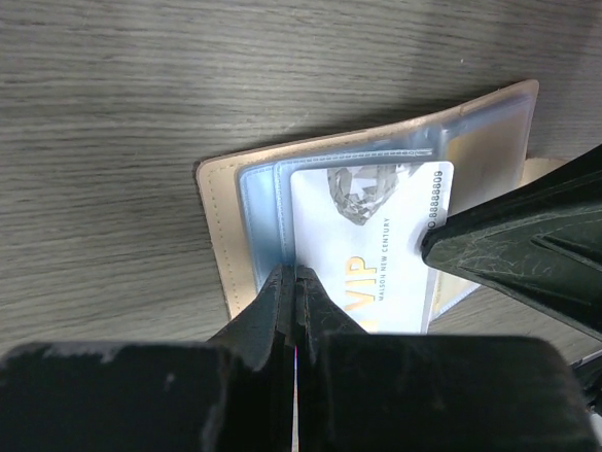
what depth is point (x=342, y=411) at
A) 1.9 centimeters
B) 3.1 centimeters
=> B
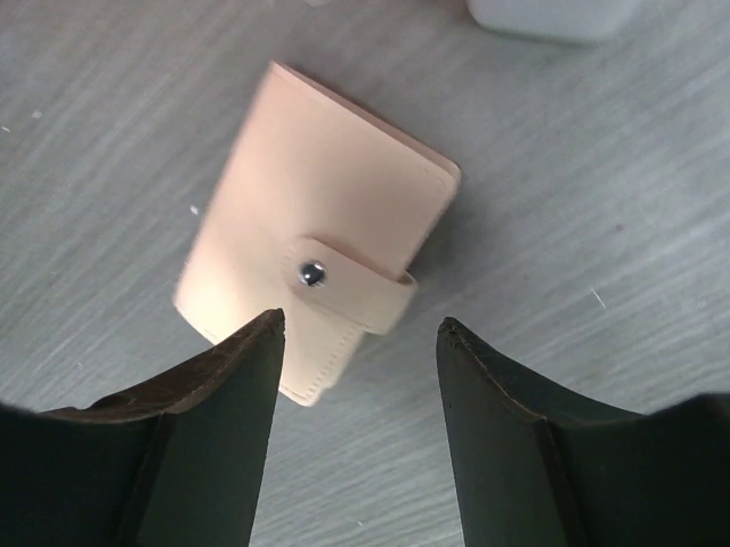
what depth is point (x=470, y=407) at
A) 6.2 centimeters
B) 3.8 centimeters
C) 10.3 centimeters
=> C
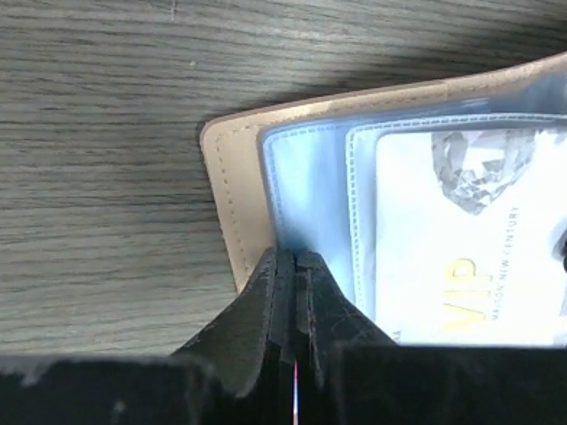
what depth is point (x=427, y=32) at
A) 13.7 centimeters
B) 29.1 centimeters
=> A
